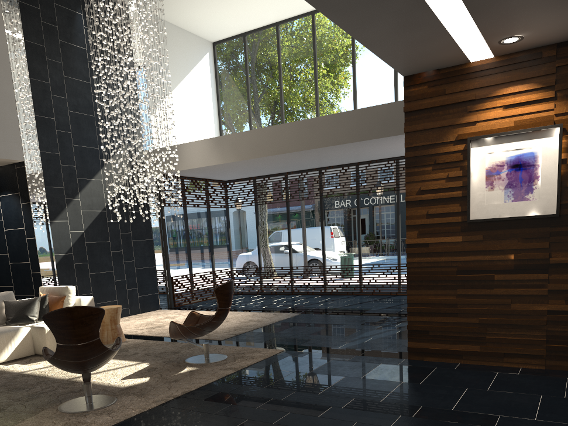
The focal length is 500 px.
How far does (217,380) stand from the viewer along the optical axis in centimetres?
478

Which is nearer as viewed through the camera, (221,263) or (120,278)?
(120,278)

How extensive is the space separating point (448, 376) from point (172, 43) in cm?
970

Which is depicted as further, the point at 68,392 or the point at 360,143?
the point at 360,143

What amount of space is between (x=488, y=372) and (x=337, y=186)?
7.19 meters

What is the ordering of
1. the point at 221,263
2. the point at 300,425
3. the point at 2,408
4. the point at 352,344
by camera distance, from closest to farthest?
the point at 300,425, the point at 2,408, the point at 352,344, the point at 221,263

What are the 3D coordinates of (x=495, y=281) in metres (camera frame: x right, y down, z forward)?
(2.00, 0.64, 4.78)

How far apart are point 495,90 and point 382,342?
9.76ft

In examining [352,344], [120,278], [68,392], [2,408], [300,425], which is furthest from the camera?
[120,278]

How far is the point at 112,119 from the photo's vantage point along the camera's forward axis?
372 inches

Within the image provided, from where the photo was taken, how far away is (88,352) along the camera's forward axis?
398 centimetres

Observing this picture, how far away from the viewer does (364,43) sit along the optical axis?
14.2 feet

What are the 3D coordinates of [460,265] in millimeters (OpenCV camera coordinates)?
(1722, 507, 4947)

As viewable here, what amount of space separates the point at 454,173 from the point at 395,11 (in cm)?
176

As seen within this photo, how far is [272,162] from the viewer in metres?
10.4

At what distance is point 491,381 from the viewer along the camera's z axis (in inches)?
167

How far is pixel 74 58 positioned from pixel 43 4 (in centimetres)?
84

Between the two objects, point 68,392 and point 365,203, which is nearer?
point 68,392

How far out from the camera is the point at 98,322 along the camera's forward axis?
4.03 m

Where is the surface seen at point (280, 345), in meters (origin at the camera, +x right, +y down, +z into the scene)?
(-0.04, 1.66, 6.24)

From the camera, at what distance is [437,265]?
5.06 m

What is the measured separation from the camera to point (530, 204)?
4641 mm

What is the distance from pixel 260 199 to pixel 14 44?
570 centimetres
